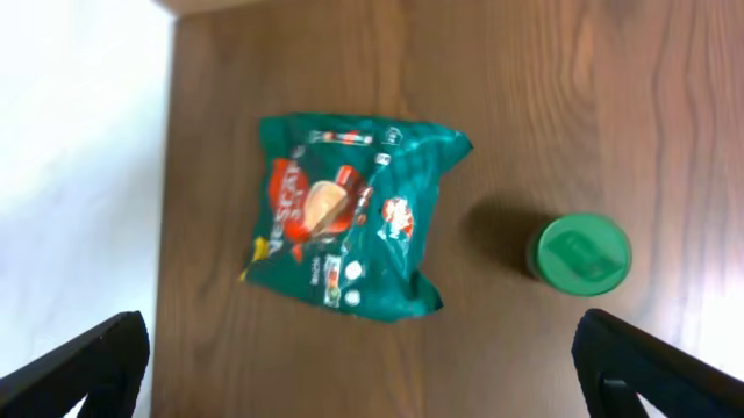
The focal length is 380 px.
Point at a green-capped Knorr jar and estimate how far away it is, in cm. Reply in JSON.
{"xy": [579, 254], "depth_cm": 28.9}
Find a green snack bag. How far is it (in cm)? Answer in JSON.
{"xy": [357, 166], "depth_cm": 35.0}
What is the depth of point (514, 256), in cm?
37.9
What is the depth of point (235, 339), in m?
0.461
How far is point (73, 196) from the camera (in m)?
0.405
